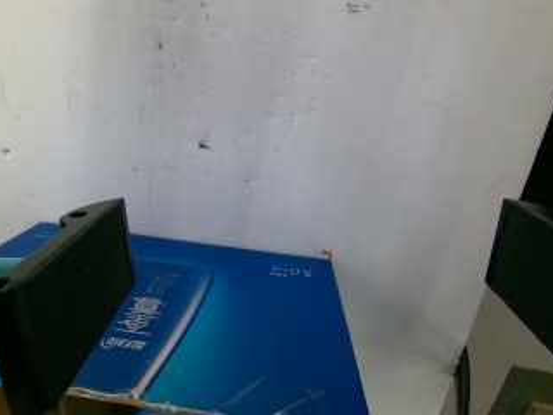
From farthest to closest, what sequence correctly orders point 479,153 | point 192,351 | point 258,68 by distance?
point 479,153
point 258,68
point 192,351

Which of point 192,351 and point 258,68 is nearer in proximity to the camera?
point 192,351

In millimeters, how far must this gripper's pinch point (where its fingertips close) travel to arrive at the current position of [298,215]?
194

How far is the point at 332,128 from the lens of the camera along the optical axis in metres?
0.284

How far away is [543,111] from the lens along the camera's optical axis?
280 mm

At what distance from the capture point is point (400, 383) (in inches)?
14.40

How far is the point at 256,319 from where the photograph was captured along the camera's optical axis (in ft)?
0.746

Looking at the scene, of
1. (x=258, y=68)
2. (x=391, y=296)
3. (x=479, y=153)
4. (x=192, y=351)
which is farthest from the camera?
(x=391, y=296)

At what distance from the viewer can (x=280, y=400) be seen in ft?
0.567

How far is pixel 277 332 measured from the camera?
0.713 feet

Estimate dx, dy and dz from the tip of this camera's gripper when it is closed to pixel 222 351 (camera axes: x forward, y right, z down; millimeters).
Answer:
(83, -38, 68)

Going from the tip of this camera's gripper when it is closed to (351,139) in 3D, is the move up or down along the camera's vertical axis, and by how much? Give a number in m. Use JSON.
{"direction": "up", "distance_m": 0.060}

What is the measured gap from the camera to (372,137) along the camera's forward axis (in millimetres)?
286

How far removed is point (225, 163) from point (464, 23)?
19.8cm

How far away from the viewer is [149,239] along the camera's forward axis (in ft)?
1.002

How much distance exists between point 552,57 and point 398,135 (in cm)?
11.9

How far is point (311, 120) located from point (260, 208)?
81 mm

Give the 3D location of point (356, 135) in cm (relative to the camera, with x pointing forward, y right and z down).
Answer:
(28.6, 6.1, -5.5)

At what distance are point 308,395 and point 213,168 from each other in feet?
0.588

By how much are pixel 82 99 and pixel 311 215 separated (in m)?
0.196

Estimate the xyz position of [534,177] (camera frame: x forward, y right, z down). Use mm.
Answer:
(313, 217, -25)

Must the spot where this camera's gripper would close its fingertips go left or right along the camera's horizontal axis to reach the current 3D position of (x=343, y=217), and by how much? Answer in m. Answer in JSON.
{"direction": "right", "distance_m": 0.045}

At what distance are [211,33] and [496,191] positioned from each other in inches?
9.89

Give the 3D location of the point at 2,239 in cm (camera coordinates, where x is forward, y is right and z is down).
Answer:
(31.4, -23.1, 2.7)

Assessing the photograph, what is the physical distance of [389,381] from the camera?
0.365 m

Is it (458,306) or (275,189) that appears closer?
(275,189)

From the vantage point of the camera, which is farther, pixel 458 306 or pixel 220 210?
pixel 458 306
